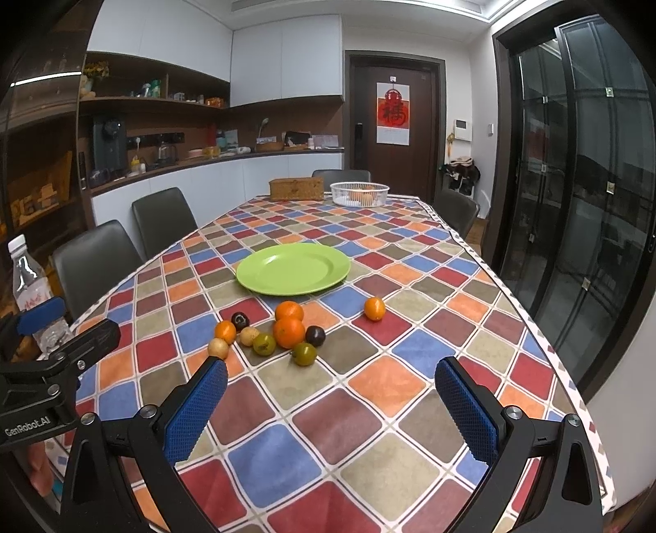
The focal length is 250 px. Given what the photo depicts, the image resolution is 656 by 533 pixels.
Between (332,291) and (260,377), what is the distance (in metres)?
0.209

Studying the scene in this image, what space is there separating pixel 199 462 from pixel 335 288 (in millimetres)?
350

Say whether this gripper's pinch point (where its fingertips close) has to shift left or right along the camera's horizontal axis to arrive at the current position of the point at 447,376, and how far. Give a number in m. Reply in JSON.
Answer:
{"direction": "right", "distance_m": 0.048}

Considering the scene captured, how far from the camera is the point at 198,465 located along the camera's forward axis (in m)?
0.167

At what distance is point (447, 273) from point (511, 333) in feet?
0.668

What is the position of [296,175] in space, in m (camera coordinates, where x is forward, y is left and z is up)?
(2.071, 0.310, 0.944)

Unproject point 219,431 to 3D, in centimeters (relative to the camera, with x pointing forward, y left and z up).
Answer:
(20.5, 11.3, -15.0)

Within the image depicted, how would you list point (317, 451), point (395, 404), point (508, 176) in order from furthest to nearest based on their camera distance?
1. point (508, 176)
2. point (395, 404)
3. point (317, 451)

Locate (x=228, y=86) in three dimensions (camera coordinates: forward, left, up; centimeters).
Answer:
(166.4, 94.9, 181.0)

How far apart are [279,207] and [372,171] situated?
1.751 m

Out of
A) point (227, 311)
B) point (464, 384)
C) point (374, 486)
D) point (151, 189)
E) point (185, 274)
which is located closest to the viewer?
point (464, 384)

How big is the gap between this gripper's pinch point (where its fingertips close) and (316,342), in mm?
189

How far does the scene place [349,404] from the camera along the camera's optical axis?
243 millimetres

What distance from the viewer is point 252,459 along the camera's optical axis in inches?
7.21

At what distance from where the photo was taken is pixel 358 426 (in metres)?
0.219

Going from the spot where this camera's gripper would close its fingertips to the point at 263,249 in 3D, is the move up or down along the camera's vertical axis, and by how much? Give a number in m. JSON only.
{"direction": "up", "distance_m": 0.111}

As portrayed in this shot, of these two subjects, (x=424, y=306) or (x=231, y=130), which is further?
(x=231, y=130)

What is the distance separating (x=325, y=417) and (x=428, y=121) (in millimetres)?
2760

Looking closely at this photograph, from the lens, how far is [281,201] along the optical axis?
1.148 meters

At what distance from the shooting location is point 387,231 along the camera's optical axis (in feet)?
2.396

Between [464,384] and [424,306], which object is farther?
[424,306]

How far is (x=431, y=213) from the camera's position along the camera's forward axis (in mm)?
947

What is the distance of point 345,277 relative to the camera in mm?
482

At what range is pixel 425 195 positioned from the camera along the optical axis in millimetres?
2469

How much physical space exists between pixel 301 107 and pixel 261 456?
2.575 meters

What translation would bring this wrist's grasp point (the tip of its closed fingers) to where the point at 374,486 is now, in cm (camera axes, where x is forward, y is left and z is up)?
(3.3, -3.6, -13.7)
